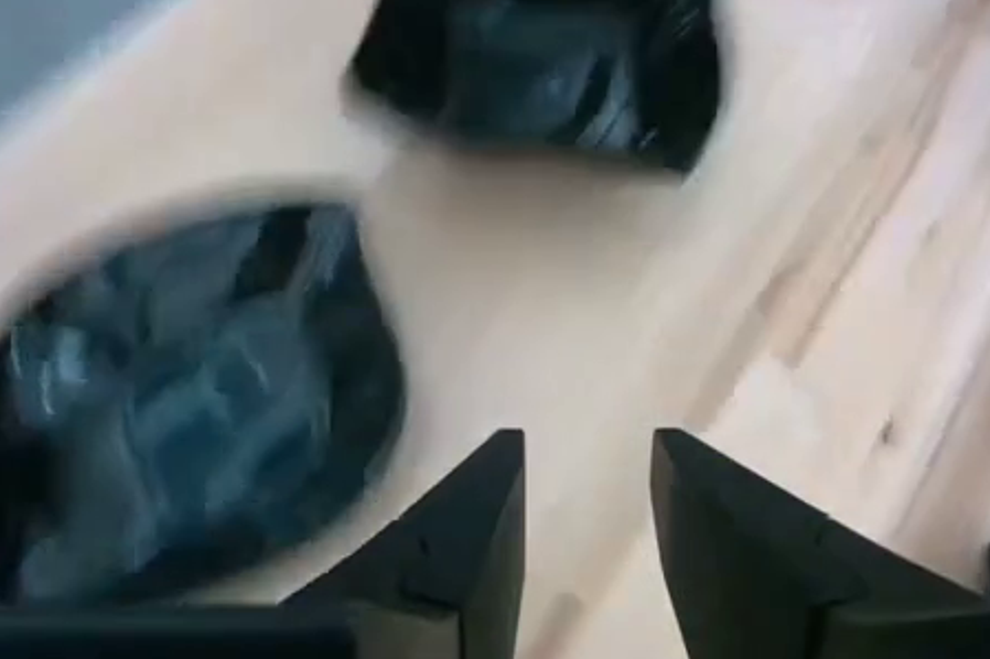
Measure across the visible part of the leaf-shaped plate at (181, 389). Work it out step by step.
Physical size ≈ 7.5 cm
Opposite edges: (125, 242), (224, 574)
Apparent size = √((224 − 125)² + (574 − 242)²) = 346 px
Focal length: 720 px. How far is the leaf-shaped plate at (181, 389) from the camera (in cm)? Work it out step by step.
Depth = focal length × physical size / apparent size = 720 × 7.5 / 346 = 15.6 cm
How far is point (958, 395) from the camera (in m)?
0.346
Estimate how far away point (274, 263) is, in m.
0.161
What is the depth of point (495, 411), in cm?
17.5
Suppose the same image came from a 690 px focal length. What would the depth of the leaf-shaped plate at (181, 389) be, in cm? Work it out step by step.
Depth = focal length × physical size / apparent size = 690 × 7.5 / 346 = 15.0 cm
